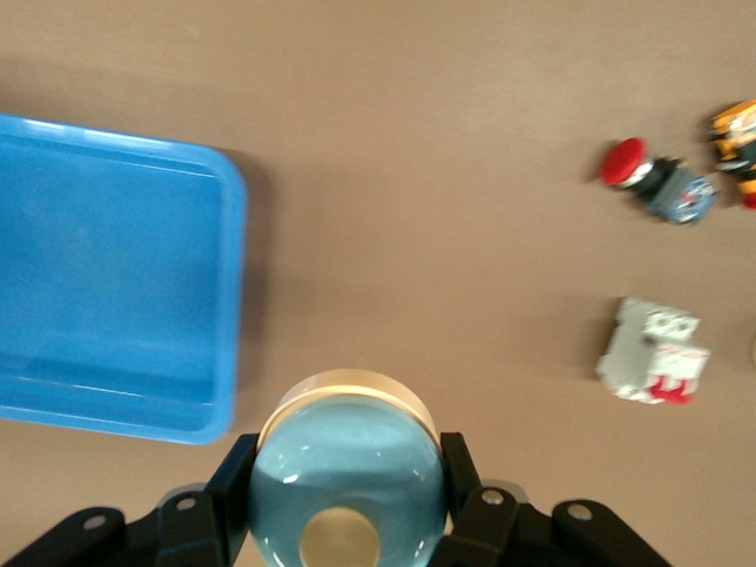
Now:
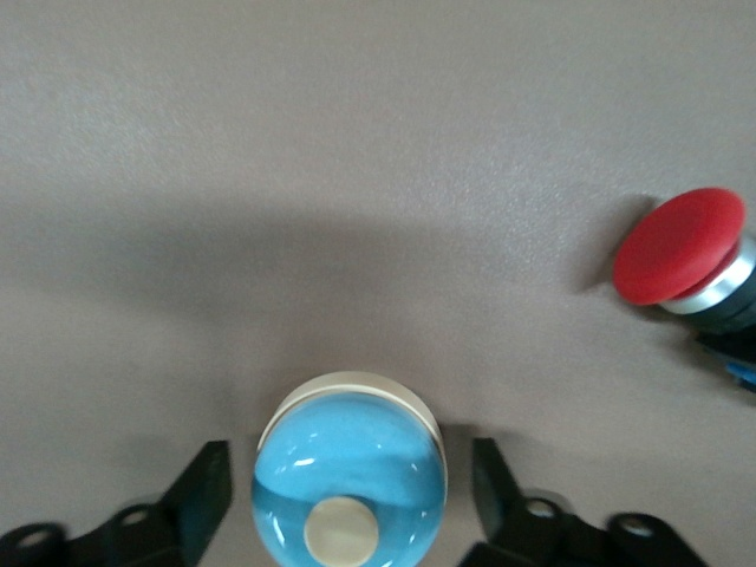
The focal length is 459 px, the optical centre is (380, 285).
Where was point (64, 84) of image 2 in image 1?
[367, 117]
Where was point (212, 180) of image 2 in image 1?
[432, 151]
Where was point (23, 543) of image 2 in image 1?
on the gripper
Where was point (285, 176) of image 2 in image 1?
[463, 147]
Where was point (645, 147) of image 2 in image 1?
[612, 119]
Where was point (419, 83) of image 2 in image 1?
[517, 101]
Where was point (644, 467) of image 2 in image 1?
[615, 253]
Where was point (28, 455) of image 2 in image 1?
[357, 276]
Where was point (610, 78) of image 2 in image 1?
[597, 91]
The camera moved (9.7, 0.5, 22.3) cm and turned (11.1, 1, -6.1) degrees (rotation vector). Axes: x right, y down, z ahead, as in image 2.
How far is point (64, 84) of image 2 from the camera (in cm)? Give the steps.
Match in image 1: (367, 117)
Lens distortion: small
Without the rotation = (367, 117) rotated by (-11.1, -1, 6.1) degrees = (372, 211)
Disparity in x = 372 - 64 = 308 px
Pixels from centre = 372 - 380 = -8 px
Depth = (focal length * move right - pixels from centre * move ahead) / disparity = (459 * 9.7 - (-8) * 22.3) / 308 = (4452.3 - (-178.4)) / 308 = 4630.7 / 308 = 15.0 cm
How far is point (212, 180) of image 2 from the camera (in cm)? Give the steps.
Match in image 1: (432, 151)
Lens distortion: small
Without the rotation = (432, 151) rotated by (-11.1, -1, 6.1) degrees = (431, 249)
Disparity in x = 431 - 212 = 219 px
Pixels from centre = 431 - 380 = 51 px
Depth = (focal length * move right - pixels from centre * move ahead) / disparity = (459 * 9.7 - 51 * 22.3) / 219 = (4452.3 - 1137.3) / 219 = 3315 / 219 = 15.1 cm
